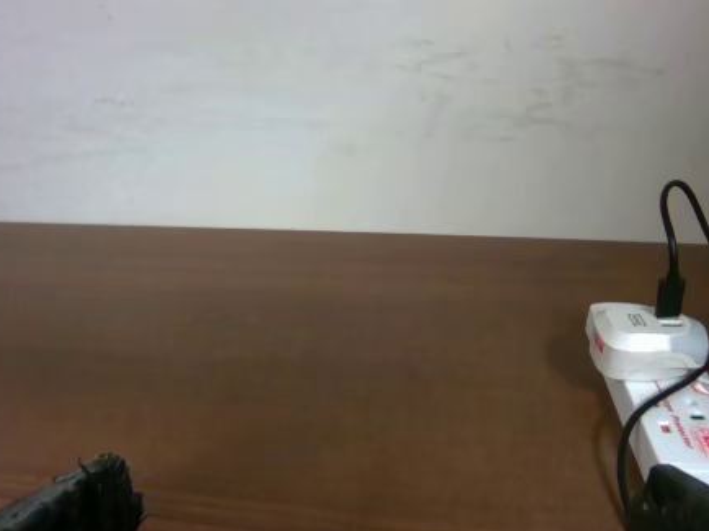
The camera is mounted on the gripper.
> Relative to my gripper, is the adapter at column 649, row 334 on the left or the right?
Should be right.
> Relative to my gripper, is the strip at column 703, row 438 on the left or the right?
Should be right.
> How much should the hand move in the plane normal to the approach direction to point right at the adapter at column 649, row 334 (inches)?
Shift 6.5 in right and 3.7 in down.
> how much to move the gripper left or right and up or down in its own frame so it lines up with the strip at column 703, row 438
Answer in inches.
It's 7.1 in right and 5.2 in down in the gripper's frame.
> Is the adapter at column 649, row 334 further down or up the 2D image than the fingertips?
The adapter at column 649, row 334 is further up in the 2D image.
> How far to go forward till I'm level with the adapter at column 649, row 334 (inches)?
Something like 9.0 in.
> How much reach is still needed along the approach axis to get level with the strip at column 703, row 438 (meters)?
0.171 m in the pointing direction.
